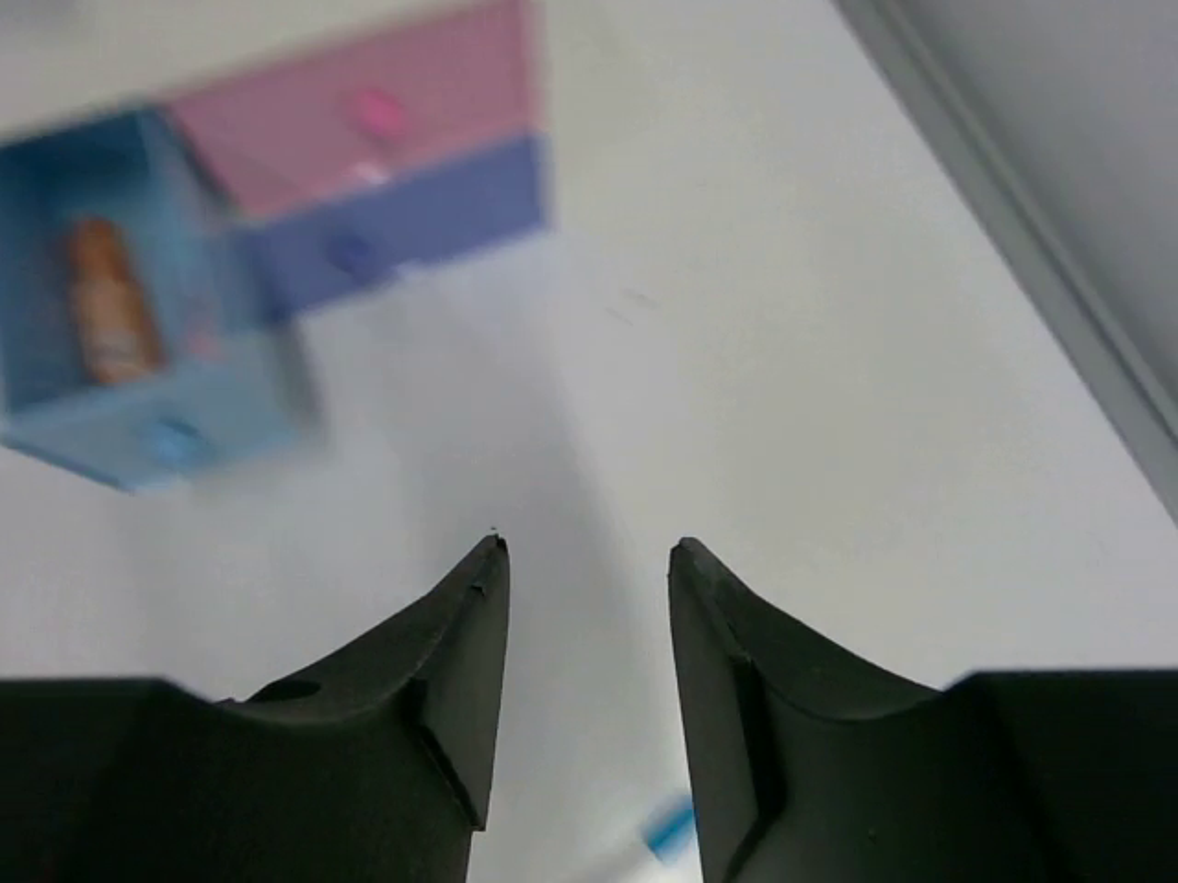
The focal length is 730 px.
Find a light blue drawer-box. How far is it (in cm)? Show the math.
Location: (214, 409)
Opposite edges: (69, 130), (164, 480)
Apparent size = √((164 - 69)² + (480 - 130)²) = 363 px
Actual size ≈ 13.1 cm
Distance = focal length · actual size / apparent size = 730 · 13.1 / 363 = 26.3 cm
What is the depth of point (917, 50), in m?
0.489
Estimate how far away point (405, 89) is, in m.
0.295
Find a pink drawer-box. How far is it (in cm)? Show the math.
Location: (277, 129)
Opposite edges: (204, 162), (527, 58)
Apparent size = √((527 - 204)² + (162 - 58)²) = 339 px
Actual size ≈ 13.8 cm
Distance = focal length · actual size / apparent size = 730 · 13.8 / 339 = 29.7 cm
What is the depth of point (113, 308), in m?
0.280
